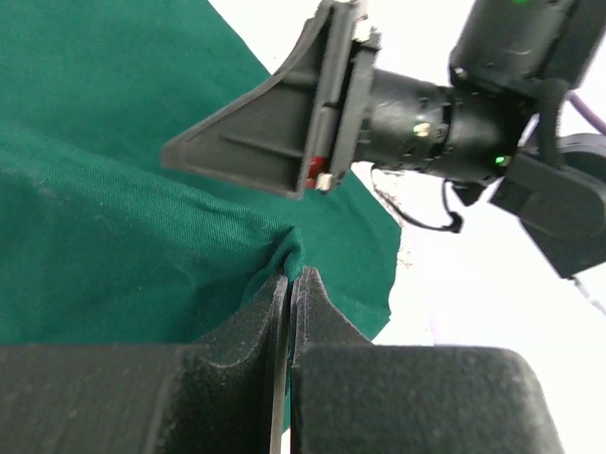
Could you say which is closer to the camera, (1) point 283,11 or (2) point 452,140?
(2) point 452,140

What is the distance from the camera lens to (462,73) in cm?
22.9

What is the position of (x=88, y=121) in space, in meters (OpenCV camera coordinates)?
(-0.149, -0.073, 0.276)

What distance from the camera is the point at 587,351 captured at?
54.9cm

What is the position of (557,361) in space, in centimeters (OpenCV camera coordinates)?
(38.5, 20.3, 57.8)

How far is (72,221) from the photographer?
25.0 cm

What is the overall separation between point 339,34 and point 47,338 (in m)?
0.25

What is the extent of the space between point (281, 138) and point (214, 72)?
186 mm

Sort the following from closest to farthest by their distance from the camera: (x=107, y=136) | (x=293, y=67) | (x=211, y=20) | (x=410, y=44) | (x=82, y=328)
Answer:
1. (x=293, y=67)
2. (x=82, y=328)
3. (x=107, y=136)
4. (x=211, y=20)
5. (x=410, y=44)

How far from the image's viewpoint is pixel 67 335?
0.832 ft

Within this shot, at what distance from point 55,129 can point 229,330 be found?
242mm

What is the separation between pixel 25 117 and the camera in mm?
247

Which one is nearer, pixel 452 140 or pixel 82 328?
pixel 452 140

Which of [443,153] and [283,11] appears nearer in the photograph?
[443,153]

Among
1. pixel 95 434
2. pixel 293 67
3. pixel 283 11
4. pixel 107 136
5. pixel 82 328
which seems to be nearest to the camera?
pixel 95 434

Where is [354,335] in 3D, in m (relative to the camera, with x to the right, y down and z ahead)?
(0.011, 0.023, 0.082)

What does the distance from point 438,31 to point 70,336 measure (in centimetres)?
58.9

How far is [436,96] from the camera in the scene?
0.23m

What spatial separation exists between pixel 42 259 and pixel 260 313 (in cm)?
21.6

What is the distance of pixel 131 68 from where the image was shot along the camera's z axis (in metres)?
0.30

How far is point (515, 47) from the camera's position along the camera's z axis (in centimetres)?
20.5

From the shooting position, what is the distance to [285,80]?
20.6 cm

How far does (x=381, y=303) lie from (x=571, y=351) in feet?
0.97
